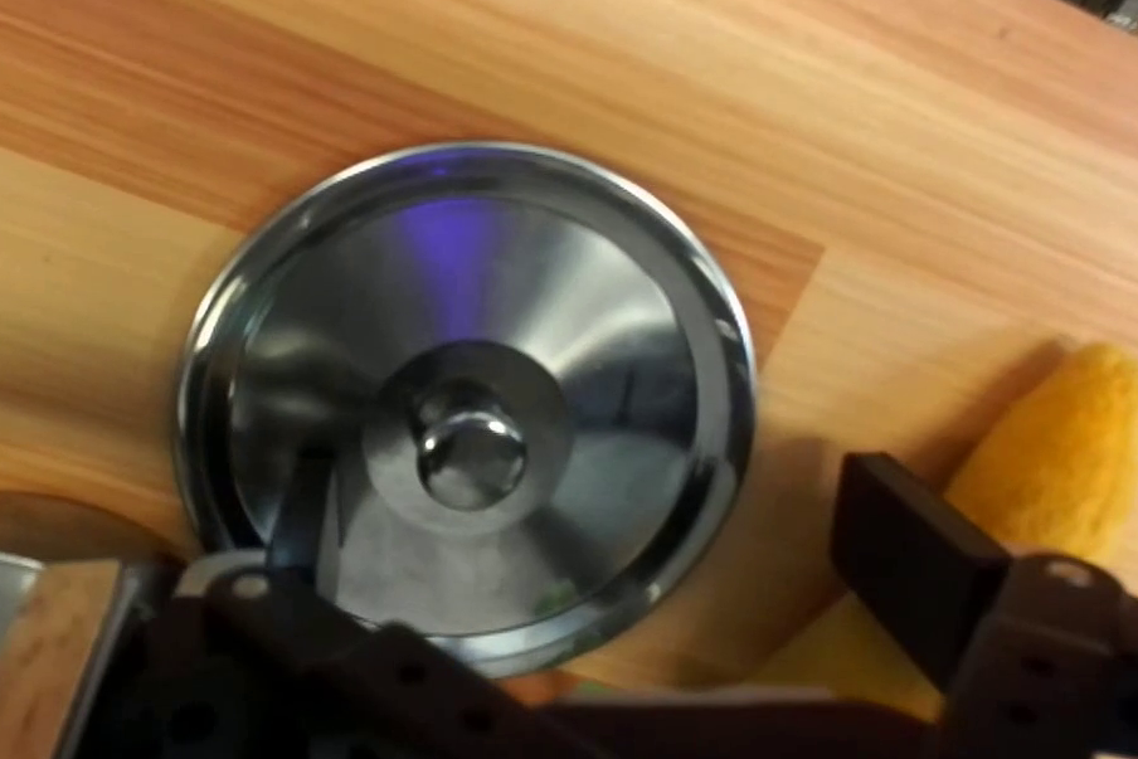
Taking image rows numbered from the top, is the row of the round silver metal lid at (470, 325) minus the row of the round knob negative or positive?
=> Negative
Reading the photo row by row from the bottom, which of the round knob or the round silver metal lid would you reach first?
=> The round knob
